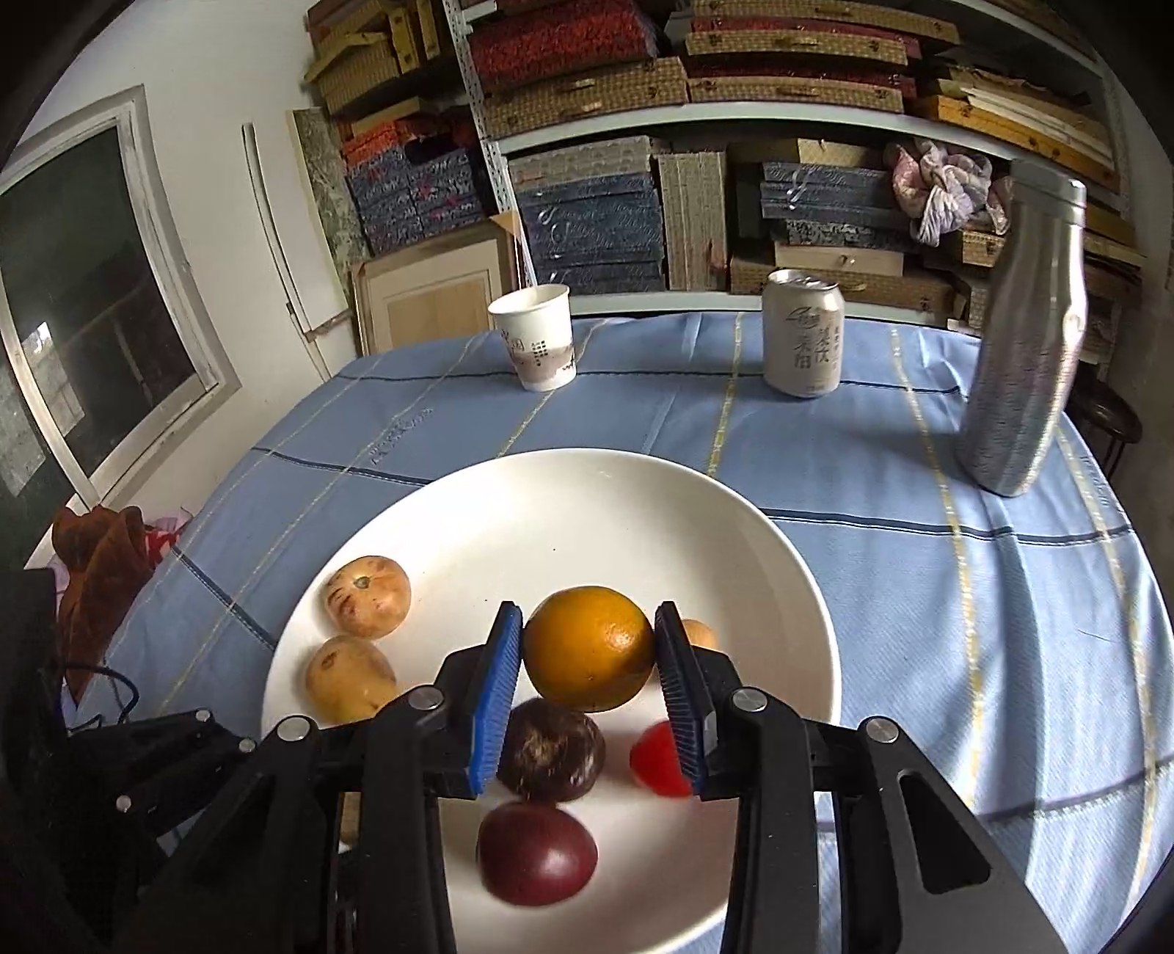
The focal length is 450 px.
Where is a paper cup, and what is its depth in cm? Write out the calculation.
Position in the image: (532, 319)
Opposite edges: (508, 351), (570, 324)
Apparent size = √((570 − 508)² + (351 − 324)²) = 68 px
Real size ≈ 5.8 cm
Depth = focal length × real size ÷ apparent size = 450 × 5.8 ÷ 68 = 38.4 cm
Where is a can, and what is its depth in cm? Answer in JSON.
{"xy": [800, 306], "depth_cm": 27.1}
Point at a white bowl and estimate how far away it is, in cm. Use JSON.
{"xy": [519, 528], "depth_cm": 25.4}
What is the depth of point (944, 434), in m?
0.258
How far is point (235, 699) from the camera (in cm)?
20.4
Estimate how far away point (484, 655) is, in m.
0.095
